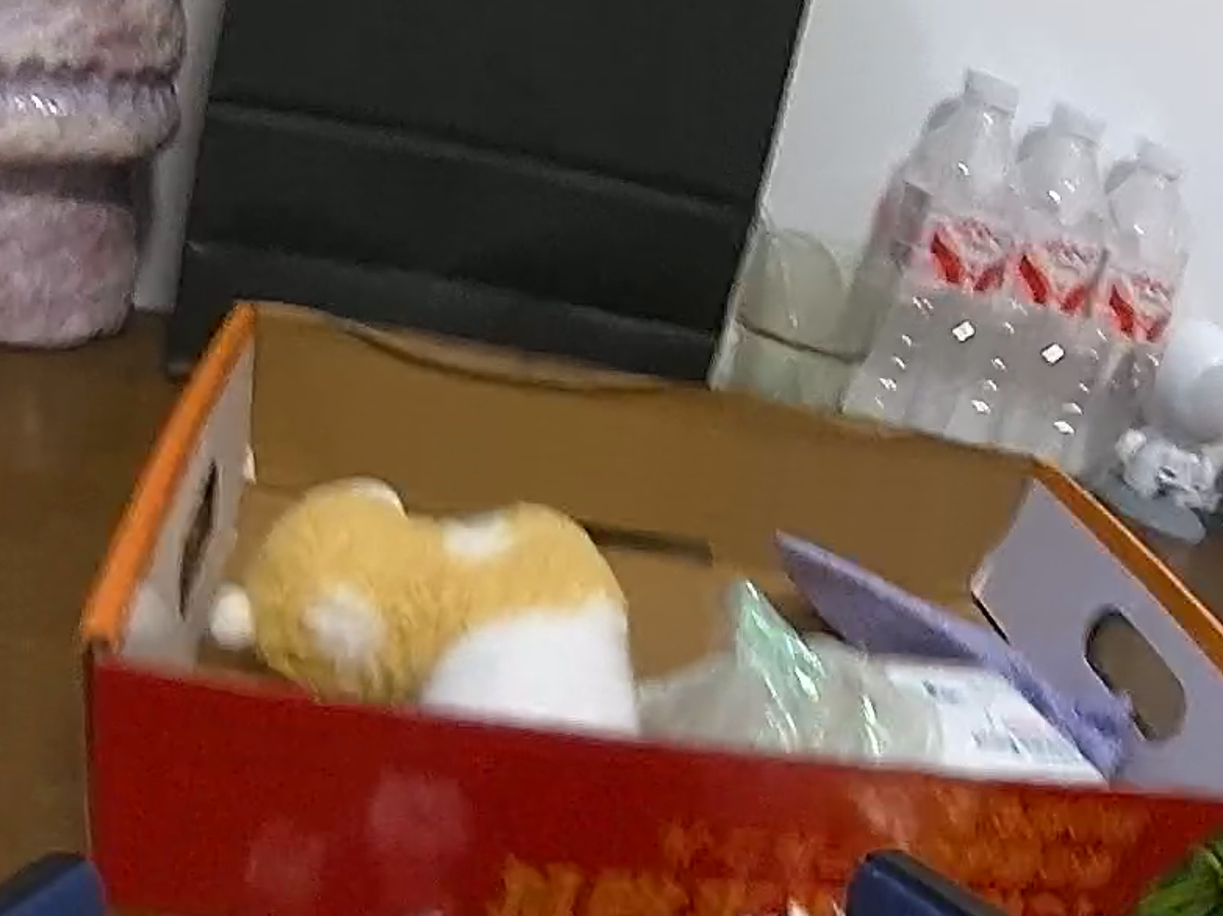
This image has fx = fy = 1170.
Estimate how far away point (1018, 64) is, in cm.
58.4
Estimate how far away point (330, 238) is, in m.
0.508
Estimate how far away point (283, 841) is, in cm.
23.2
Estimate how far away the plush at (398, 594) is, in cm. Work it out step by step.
Physical size ≈ 10.4 cm
Opposite edges: (241, 573), (625, 626)
Size in pixels = √((625 − 241)² + (626 − 573)²) = 388 px
Distance = focal length × physical size ÷ size in pixels = 1170 × 10.4 ÷ 388 = 31.4 cm
